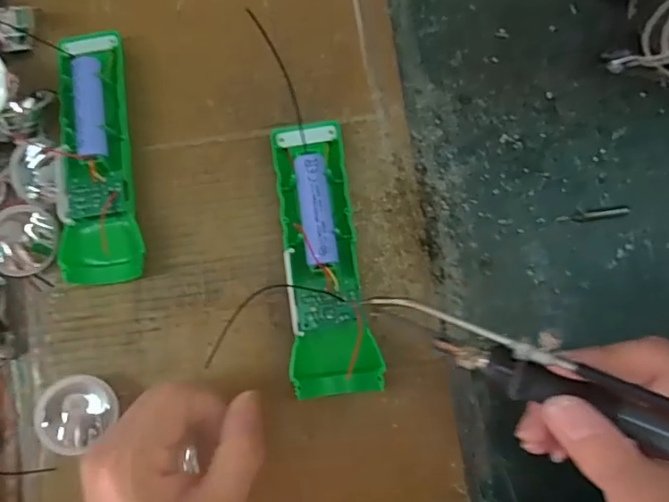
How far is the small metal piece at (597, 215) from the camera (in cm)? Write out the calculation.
Endpoints: (555, 219), (631, 210)
Physical size: about 4.5 cm
Apparent size = sqrt((631 - 555)^2 + (219 - 210)^2) = 77 px
Focal length: about 540 px
Depth = focal length * physical size / apparent size = 540 * 4.5 / 77 = 31.6 cm
